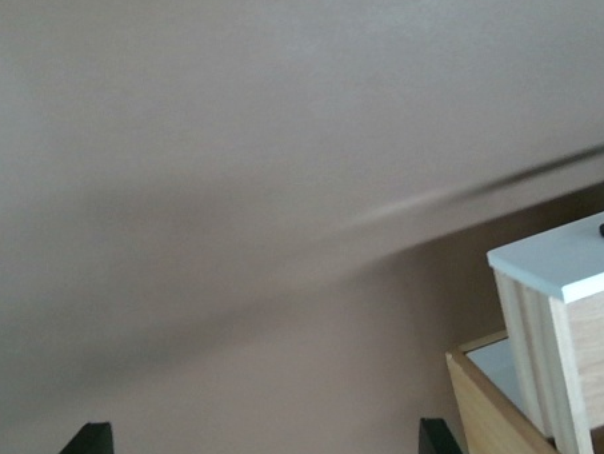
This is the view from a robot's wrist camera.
How much farther the surface at (356, 247) is than the cabinet near (512, 435) from the camera: 69 mm.
From the viewpoint of this photo, the surface at (403, 397) is 467 mm away.
From where the picture was taken, the surface at (563, 447) is about 314 mm away.
By my estimate, the surface at (370, 170) is 414 mm from the camera.
In this image, the depth of the surface at (128, 442) is roughly 438 mm.
From where the picture was taken, the surface at (382, 126) is about 407 mm away.
The estimated depth of the surface at (62, 63) from the camera is 364 mm.
The real-world distance between the surface at (382, 126) and the surface at (403, 397) is approximately 243 mm.
